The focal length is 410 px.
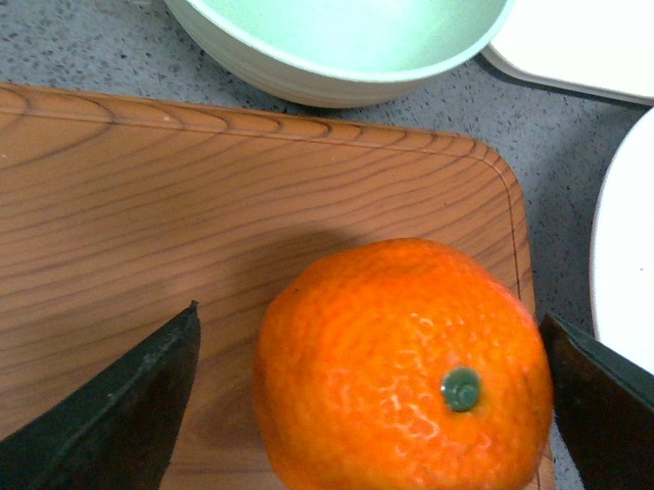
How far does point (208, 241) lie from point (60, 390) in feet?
0.21

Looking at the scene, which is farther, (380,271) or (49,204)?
(49,204)

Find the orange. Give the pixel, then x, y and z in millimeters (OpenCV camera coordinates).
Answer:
[398, 368], at (14, 23, 78)

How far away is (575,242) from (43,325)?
22.2 centimetres

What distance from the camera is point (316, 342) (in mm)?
84

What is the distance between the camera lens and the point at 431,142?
0.579 ft

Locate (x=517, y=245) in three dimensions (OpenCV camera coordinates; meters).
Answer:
(0.084, -0.002, 0.178)

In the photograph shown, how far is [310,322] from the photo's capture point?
0.09 metres

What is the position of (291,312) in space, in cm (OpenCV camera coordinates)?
(-0.8, 1.4, 9.4)

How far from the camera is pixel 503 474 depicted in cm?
7.7

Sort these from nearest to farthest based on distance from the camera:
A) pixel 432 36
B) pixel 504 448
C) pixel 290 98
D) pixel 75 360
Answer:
pixel 504 448 → pixel 75 360 → pixel 290 98 → pixel 432 36

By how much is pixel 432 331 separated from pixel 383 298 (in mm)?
12

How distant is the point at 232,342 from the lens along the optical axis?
0.14m

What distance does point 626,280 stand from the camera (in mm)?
170

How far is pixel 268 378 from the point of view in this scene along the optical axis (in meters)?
0.09

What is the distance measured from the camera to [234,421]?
131mm

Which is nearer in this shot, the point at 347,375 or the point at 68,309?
the point at 347,375

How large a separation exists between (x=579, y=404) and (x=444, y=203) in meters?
0.10
